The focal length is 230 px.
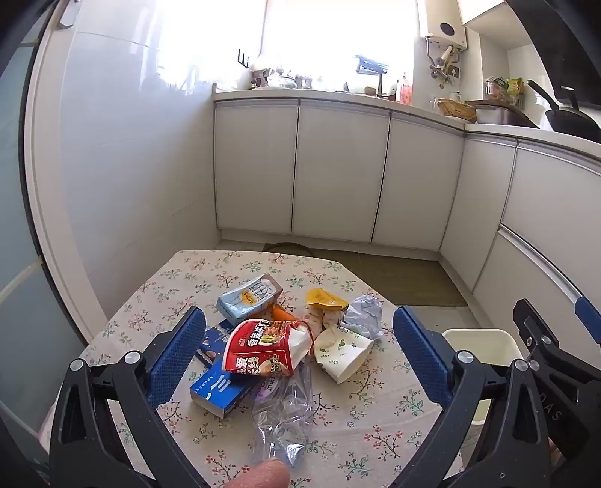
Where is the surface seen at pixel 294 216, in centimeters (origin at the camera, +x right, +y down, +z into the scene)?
(-2.7, -14.1, 110.5)

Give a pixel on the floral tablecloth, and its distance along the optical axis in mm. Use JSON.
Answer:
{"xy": [180, 278], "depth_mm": 480}

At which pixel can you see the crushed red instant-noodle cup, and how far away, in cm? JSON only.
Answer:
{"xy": [265, 347], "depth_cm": 25.5}

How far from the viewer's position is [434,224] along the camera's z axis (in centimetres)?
103.7

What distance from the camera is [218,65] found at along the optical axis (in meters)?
0.803

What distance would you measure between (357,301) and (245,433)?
27.3 cm

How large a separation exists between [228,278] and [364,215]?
30.23 inches

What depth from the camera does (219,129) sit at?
941 mm

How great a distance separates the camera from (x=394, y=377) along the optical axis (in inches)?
11.66

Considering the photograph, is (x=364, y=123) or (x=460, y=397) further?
(x=364, y=123)

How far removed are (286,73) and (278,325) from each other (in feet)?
5.282

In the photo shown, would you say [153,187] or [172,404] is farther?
[153,187]

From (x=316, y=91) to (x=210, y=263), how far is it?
801mm

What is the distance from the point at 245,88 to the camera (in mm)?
1191

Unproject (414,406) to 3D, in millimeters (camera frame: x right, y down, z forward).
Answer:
(166, 234, 246)

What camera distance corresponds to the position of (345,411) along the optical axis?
25.1 cm

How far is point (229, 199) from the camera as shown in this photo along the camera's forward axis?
3.601 ft

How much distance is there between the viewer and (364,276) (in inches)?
39.75

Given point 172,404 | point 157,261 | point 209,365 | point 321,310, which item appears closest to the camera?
point 172,404
